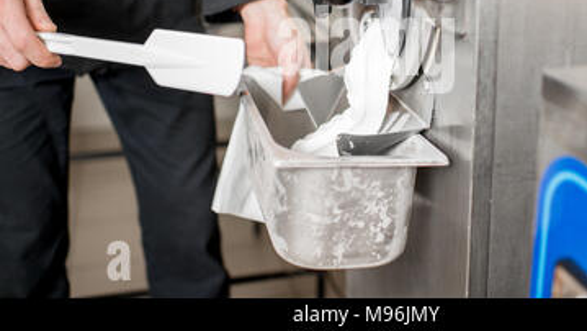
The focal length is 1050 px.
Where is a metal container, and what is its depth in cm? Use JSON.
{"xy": [329, 190], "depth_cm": 98.1}
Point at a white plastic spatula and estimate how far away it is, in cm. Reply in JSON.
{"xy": [167, 58], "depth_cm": 111.9}
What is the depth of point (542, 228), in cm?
86.6
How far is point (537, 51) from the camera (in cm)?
96.1
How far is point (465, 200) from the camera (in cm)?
99.1
